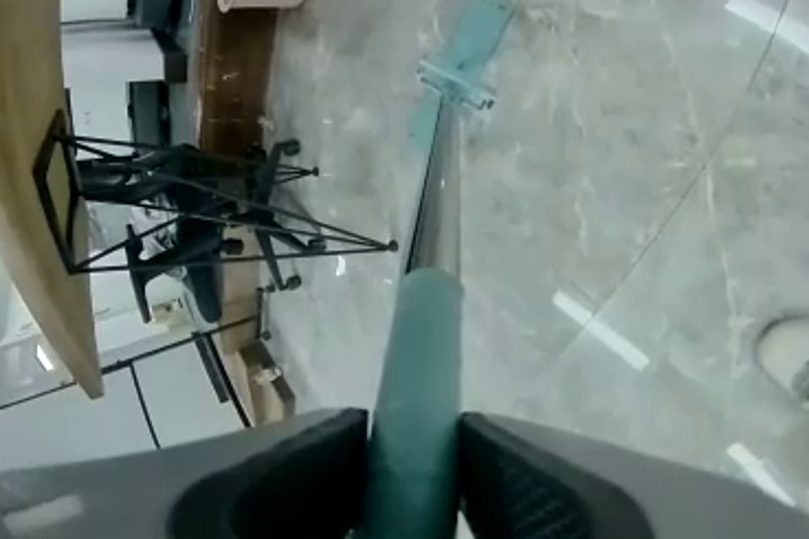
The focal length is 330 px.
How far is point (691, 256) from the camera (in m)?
0.407
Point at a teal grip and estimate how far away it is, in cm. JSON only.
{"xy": [407, 498], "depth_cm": 8.7}
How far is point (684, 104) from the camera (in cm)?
36.8
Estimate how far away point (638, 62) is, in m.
0.397
